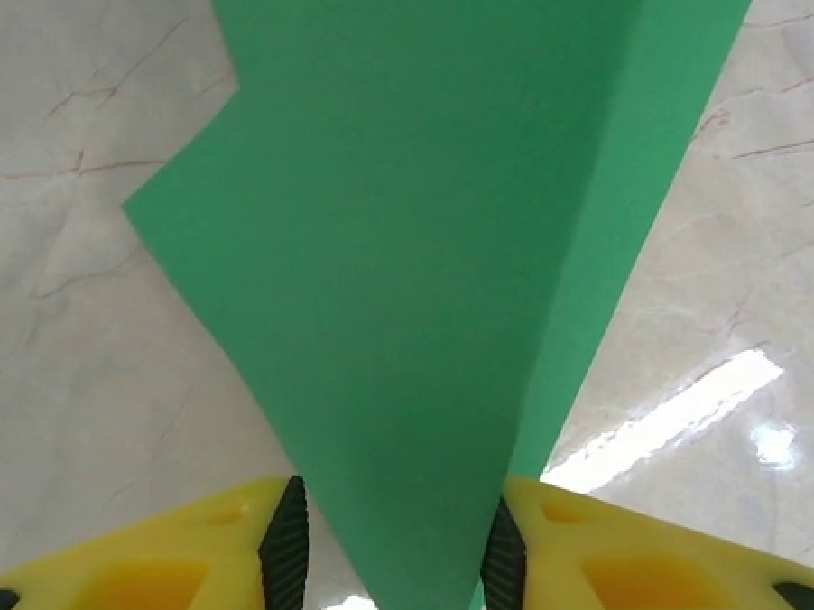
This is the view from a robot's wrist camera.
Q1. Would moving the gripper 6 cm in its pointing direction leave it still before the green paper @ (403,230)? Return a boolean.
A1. False

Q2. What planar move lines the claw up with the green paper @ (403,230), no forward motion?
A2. Adjust 0.2 cm right and 2.2 cm up.

